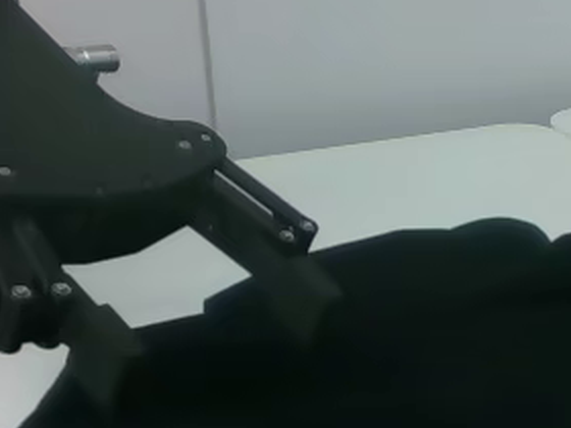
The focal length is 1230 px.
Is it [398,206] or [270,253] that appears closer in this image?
[270,253]

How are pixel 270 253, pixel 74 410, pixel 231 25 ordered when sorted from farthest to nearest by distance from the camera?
pixel 231 25 > pixel 74 410 > pixel 270 253

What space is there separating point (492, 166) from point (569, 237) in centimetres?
15.9

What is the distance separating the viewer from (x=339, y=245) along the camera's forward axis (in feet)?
2.11

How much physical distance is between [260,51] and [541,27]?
20.7 centimetres

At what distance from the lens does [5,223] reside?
352 millimetres

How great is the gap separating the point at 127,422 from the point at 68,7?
0.41 metres

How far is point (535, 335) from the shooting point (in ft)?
1.73

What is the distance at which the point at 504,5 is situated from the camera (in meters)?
0.88

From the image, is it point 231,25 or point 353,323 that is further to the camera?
point 231,25

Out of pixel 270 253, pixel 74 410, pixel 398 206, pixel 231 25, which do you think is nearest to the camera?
pixel 270 253

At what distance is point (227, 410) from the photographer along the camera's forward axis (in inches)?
18.85

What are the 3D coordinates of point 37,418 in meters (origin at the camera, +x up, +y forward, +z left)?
(-0.078, 0.479, 0.093)

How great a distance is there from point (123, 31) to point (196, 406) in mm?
406

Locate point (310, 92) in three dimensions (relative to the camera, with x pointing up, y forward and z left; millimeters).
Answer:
(85, 875, -18)

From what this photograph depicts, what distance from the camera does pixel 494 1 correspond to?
880 mm

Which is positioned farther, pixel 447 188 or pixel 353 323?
pixel 447 188

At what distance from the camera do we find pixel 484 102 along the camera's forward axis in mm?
907

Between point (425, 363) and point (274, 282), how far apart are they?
14.3cm

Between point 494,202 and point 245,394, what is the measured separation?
268 mm

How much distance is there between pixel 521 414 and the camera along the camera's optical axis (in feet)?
1.54

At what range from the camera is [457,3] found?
0.88m

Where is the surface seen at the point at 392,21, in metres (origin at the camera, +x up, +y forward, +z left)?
(0.134, 0.869, -0.075)
